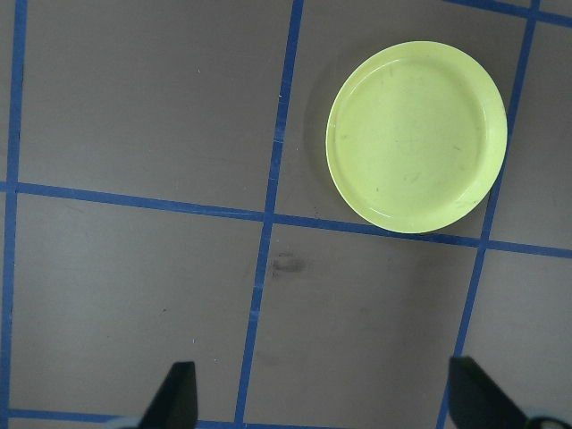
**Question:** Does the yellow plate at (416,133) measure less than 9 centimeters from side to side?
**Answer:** No.

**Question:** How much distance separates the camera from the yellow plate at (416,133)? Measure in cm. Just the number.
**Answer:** 41.7

